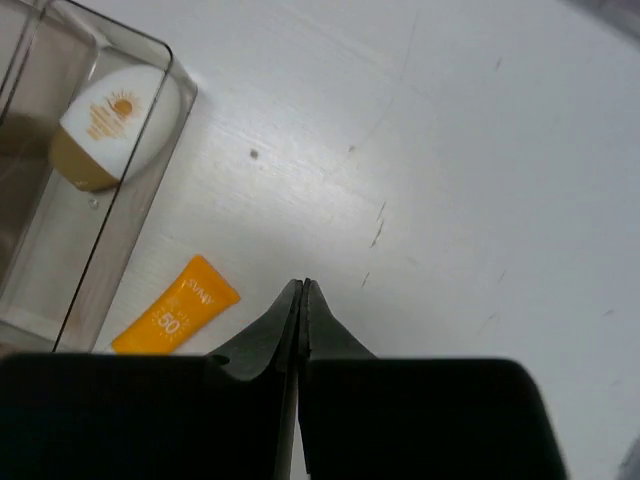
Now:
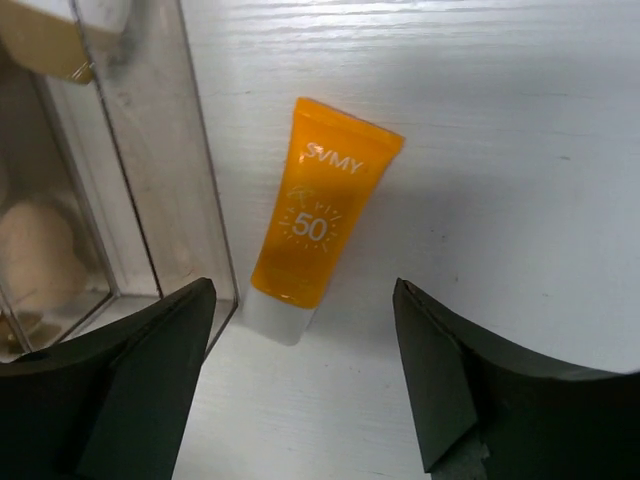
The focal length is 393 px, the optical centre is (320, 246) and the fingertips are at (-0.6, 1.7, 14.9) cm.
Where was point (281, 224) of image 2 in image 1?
[153, 314]
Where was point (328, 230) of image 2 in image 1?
[178, 329]
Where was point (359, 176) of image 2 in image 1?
[209, 307]
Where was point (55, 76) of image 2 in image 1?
[62, 174]
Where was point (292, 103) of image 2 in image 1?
[193, 254]
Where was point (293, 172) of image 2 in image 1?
[175, 289]
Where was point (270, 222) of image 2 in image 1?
[146, 310]
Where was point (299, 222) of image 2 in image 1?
[164, 318]
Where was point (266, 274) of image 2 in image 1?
[125, 343]
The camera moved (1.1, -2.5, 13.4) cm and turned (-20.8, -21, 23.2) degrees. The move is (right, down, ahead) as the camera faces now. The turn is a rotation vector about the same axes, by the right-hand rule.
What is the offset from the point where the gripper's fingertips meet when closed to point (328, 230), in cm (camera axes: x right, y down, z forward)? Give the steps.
Match in image 1: (178, 329)
Lens distortion: small
Without the rotation = (178, 329) rotated by (20.8, 21, -23.2) degrees = (340, 204)
Disparity in y = 204 - 230 = -26 px
Pixels from centre = 204 - 246 = -42 px
Depth = (focal length * move down - pixels from centre * move ahead) / disparity = (393 * (-2.5) - (-42) * 13.4) / (-26) = (-982.5 - (-562.8)) / (-26) = -419.7 / (-26) = 16.1 cm
Right of the camera = (x - centre x) * depth / focal length = (328 - 320) * 16.1 / 393 = 0.3 cm
Down from the camera = (y - centre y) * depth / focal length = (230 - 246) * 16.1 / 393 = -0.7 cm
Offset = (right, down, depth) - fingertips = (0.3, -0.7, 16.1) - (-0.6, 1.7, 14.9) = (0.9, -2.4, 1.2) cm
Between the fingers? no
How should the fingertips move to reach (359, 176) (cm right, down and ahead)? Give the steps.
Match in image 1: (209, 307)
Lens distortion: small
Without the rotation = (209, 307) rotated by (20.8, 21, -23.2) degrees = (357, 174)
Disparity in x = 357 - 359 = -2 px, too small to triangulate
Depth ≈ 16.0 cm
Right of the camera = (x - centre x) * depth / focal length = (359 - 320) * 16.0 / 393 = 1.6 cm
Down from the camera = (y - centre y) * depth / focal length = (176 - 246) * 16.0 / 393 = -2.8 cm
Offset = (right, down, depth) - fingertips = (1.6, -2.8, 16.0) - (-0.6, 1.7, 14.9) = (2.2, -4.5, 1.1) cm
Between the fingers? no
